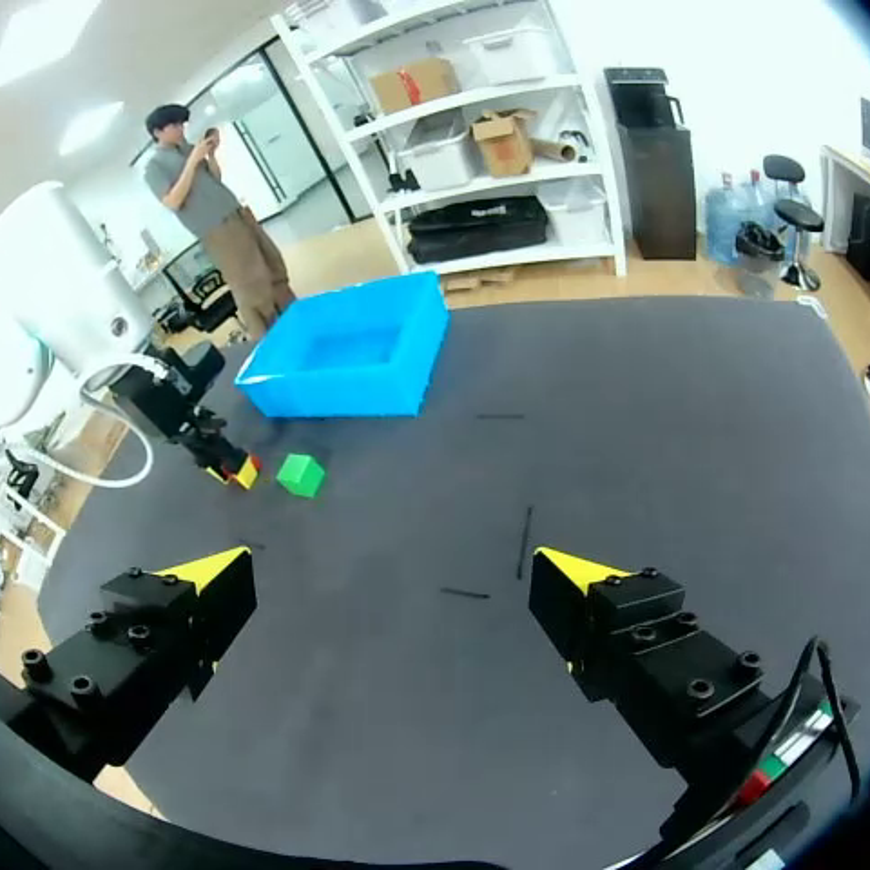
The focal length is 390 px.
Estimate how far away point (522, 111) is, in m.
1.229
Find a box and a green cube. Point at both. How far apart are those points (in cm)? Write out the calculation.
Box: pixel (343, 352), depth ≈ 51.0 cm
Green cube: pixel (299, 477), depth ≈ 35.3 cm
Difference across the image ≈ 14.8 cm
Depth difference = 51.0 - 35.3 = 15.7 cm
Straight-line distance = √(difference across the image² + depth difference²) = √(14.8² + 15.7²) = 21.6 cm
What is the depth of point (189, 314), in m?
2.161
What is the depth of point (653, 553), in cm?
21.3
